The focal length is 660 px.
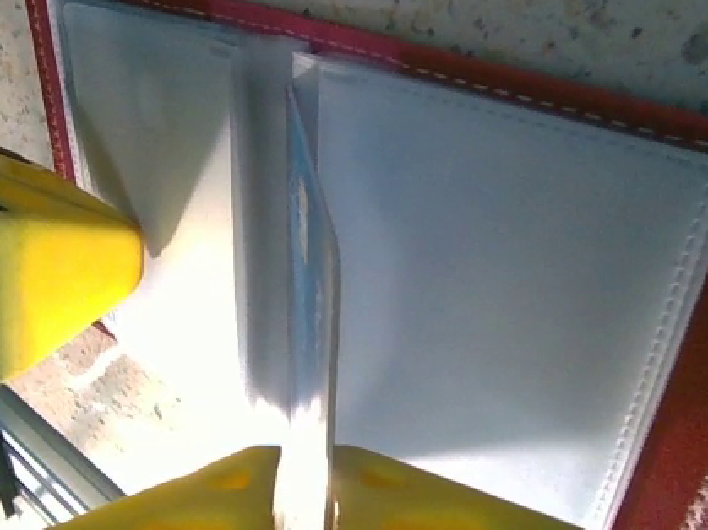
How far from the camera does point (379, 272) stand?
10.7cm

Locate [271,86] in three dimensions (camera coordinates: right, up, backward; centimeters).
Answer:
(-1.4, 2.9, -10.7)

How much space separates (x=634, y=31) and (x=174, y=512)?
7.5cm

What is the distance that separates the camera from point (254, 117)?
11.2cm

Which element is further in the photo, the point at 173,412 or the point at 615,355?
the point at 173,412

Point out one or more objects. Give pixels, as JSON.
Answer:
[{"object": "thin upright sheet", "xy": [311, 245]}]

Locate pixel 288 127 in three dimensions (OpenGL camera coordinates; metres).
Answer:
(-0.011, 0.022, -0.106)

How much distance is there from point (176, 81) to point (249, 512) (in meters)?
0.08

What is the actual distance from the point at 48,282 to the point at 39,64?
60 millimetres

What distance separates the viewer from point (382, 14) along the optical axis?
97mm

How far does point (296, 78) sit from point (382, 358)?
0.160 ft

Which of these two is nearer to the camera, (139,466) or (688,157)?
(688,157)

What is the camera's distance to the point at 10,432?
334mm

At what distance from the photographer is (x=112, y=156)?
0.14m

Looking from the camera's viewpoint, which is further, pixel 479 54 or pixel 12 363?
pixel 12 363

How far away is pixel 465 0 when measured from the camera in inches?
3.49

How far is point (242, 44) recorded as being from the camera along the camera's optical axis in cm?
10.8

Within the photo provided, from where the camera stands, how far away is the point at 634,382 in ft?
0.29
